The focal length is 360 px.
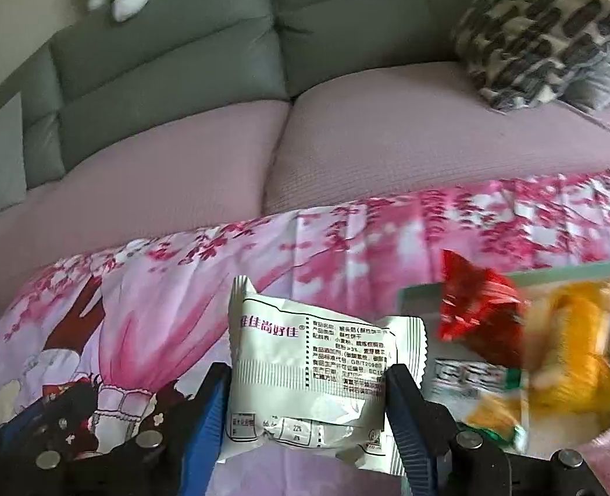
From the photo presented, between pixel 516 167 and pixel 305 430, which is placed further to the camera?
pixel 516 167

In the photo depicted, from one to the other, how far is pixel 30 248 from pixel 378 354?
2.463 ft

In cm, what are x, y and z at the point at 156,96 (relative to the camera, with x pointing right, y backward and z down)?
(-40.9, -87.1, -42.7)

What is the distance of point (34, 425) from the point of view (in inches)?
4.17

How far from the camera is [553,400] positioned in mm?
146

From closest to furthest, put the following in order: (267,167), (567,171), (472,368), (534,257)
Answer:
(472,368)
(534,257)
(567,171)
(267,167)

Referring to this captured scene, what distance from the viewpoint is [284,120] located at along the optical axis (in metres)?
0.798

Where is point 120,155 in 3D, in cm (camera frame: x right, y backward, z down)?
(-45.8, -78.7, -23.7)

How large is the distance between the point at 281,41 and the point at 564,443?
989 millimetres

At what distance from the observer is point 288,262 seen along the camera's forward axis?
1.072ft

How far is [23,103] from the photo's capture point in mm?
928

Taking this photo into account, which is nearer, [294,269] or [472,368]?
[472,368]

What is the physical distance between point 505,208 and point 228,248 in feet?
0.934

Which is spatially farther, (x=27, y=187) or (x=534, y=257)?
(x=27, y=187)

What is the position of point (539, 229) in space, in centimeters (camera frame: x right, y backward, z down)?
(21.7, -28.1, -2.2)

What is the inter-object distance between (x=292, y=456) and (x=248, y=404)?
12.5cm

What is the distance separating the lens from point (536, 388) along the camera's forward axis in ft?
0.507

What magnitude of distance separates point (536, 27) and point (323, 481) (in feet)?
2.063

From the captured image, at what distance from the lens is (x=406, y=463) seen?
0.264 feet

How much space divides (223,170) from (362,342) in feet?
1.646

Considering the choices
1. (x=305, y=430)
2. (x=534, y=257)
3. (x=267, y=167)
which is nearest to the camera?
(x=305, y=430)

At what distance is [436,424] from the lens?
77 mm

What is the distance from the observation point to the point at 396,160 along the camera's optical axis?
430mm
